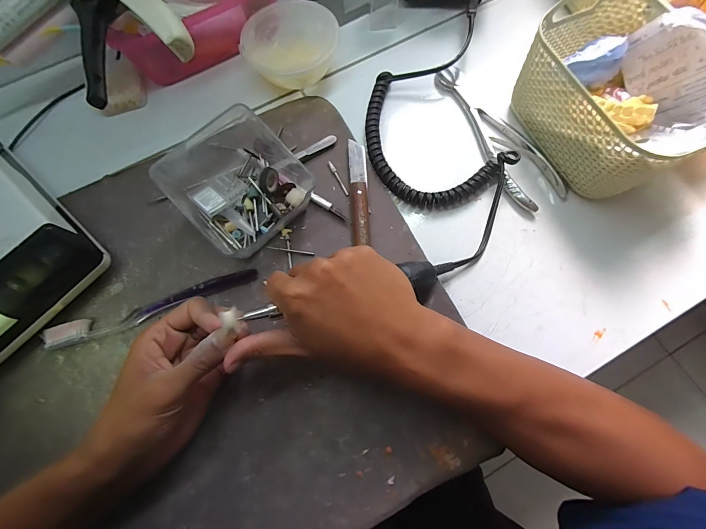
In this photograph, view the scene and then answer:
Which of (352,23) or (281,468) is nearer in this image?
(281,468)

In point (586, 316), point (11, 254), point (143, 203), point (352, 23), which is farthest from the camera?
point (352, 23)

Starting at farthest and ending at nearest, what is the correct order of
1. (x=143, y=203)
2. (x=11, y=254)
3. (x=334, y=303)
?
(x=143, y=203) > (x=11, y=254) > (x=334, y=303)

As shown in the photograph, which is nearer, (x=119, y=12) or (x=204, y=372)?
(x=204, y=372)

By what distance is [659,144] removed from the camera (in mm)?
277

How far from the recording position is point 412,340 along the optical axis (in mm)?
219

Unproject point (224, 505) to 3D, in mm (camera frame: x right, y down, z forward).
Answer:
(-97, 183, 247)

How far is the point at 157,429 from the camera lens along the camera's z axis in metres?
0.21

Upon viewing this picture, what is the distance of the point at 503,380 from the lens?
219 mm

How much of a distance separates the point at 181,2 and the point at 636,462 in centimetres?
54.8

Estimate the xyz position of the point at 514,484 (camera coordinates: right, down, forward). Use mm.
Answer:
(278, 380, 562)

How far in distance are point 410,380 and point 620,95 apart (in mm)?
353

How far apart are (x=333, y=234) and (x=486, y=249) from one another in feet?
0.48

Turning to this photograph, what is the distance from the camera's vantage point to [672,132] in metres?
0.28

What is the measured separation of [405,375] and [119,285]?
270 millimetres

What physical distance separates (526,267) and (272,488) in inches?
11.26

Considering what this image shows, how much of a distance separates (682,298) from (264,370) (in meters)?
0.37

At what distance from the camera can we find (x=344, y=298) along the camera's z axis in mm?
211

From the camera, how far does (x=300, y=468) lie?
25.3 cm

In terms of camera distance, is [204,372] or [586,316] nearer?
[204,372]

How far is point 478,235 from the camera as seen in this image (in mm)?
312

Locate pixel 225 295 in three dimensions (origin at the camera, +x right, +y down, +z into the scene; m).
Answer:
(-0.118, 0.029, 0.301)

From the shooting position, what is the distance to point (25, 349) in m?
0.28
